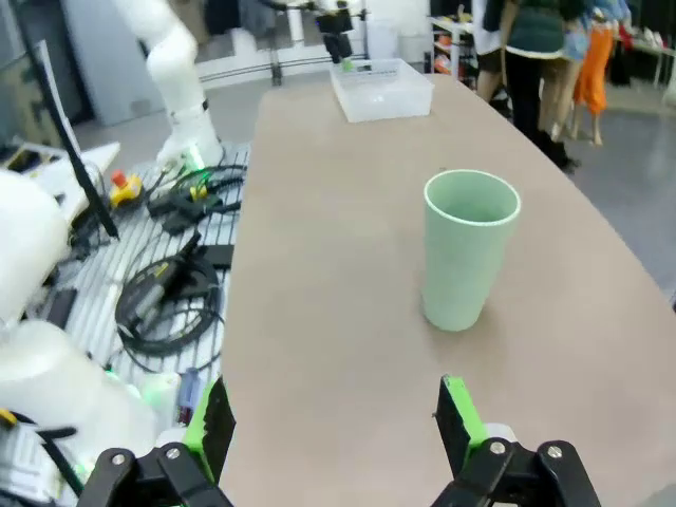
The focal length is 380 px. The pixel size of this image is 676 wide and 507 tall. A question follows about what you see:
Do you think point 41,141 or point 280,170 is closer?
point 280,170

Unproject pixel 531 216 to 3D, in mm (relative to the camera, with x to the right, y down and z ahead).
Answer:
(299, -83, 545)

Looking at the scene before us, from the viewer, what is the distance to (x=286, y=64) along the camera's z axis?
373.8 centimetres

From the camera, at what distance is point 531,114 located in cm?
189.7

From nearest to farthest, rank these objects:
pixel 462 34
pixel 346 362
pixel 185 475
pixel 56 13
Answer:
pixel 185 475 → pixel 346 362 → pixel 462 34 → pixel 56 13

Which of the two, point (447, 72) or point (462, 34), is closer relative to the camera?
point (462, 34)

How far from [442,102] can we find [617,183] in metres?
2.046

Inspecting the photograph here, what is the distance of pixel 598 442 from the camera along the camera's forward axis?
0.295 metres

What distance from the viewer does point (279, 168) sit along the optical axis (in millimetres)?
697

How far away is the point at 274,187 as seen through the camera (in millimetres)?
651

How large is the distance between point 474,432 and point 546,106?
255.0 cm

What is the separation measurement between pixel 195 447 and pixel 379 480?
0.866ft

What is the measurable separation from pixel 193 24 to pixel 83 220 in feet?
11.031

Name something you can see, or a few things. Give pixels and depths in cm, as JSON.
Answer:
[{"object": "cup", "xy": [466, 250], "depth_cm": 31.7}]

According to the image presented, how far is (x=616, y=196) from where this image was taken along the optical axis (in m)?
1.990

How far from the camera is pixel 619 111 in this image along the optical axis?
301.0cm

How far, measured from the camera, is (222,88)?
12.470 feet

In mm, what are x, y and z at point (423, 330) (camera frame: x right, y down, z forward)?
(92, 69, 417)
